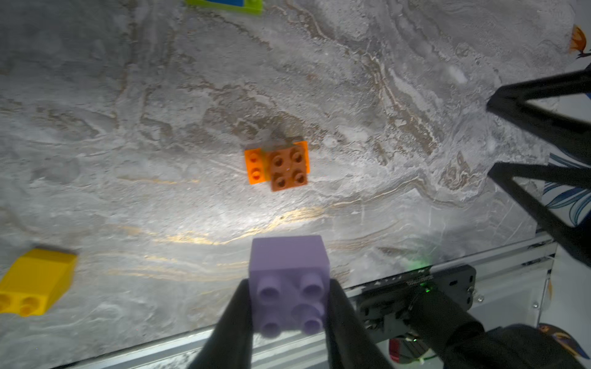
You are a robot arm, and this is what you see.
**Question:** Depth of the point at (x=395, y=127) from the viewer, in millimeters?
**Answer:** It's roughly 238 mm from the lens.

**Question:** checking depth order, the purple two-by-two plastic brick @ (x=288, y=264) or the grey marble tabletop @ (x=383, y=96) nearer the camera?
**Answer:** The purple two-by-two plastic brick is nearer.

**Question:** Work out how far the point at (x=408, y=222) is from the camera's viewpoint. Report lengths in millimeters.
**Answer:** Somewhere near 269 mm.

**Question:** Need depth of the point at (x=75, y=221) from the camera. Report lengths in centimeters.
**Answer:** The depth is 17.9 cm.

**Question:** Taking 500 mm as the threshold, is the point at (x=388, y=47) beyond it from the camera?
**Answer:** no

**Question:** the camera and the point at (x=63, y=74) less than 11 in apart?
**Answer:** yes

